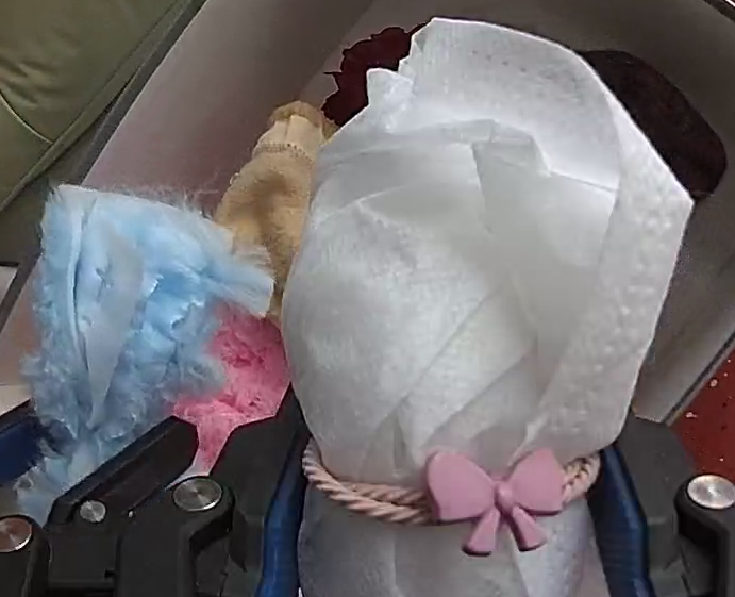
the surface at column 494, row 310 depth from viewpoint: 8.3 cm.
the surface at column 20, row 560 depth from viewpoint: 7.0 cm.
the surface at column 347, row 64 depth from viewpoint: 25.4 cm.
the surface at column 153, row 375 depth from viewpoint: 16.8 cm.
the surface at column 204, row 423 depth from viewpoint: 23.2 cm.
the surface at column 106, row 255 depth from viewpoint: 16.4 cm.
